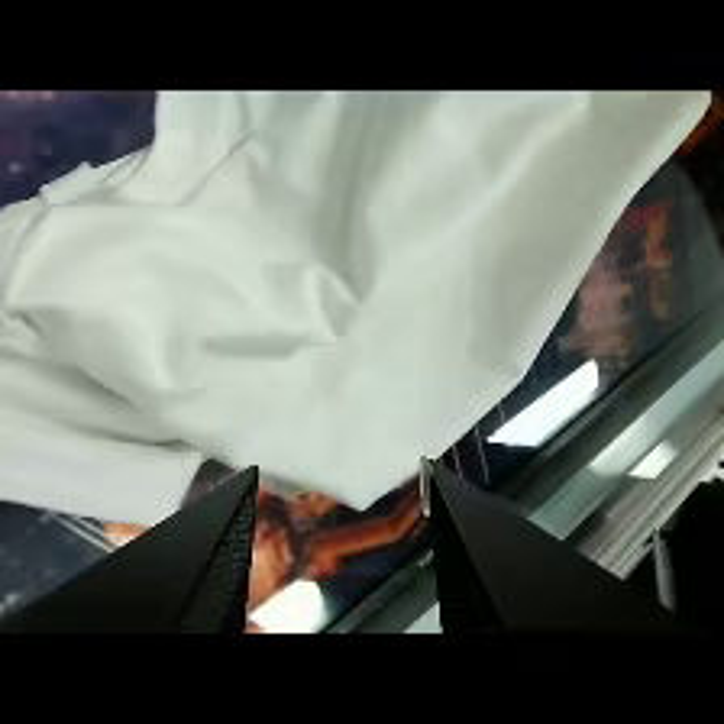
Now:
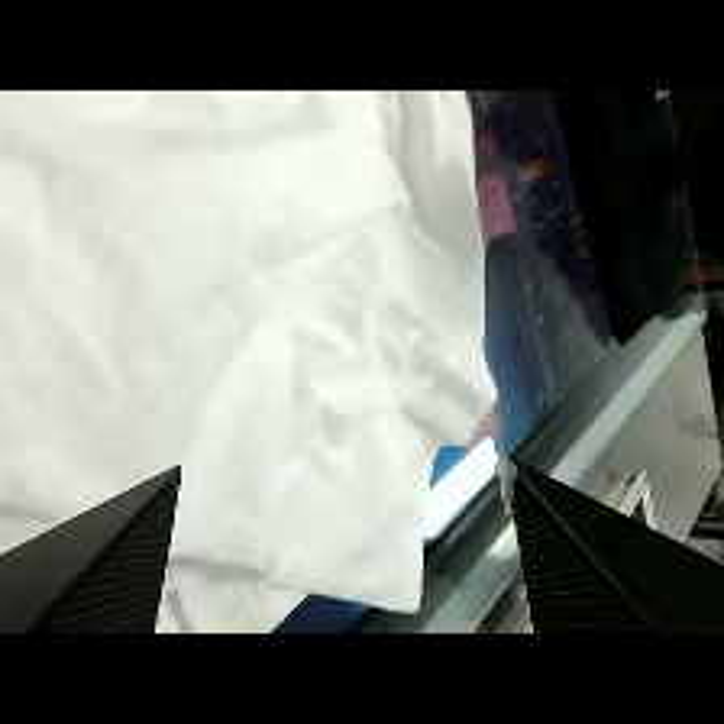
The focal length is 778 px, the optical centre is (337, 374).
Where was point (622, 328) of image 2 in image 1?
out of view
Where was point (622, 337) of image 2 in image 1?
out of view
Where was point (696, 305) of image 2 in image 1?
out of view
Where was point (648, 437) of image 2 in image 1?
out of view
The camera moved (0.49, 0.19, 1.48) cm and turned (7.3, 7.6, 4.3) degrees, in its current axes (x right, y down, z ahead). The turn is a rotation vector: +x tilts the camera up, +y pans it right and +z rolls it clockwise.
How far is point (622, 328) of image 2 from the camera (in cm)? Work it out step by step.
Match in image 1: out of view, so can't triangulate
Depth by eye ≈ 83.1 cm
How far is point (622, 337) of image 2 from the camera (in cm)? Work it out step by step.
Match in image 1: out of view, so can't triangulate
Depth by eye ≈ 83.5 cm
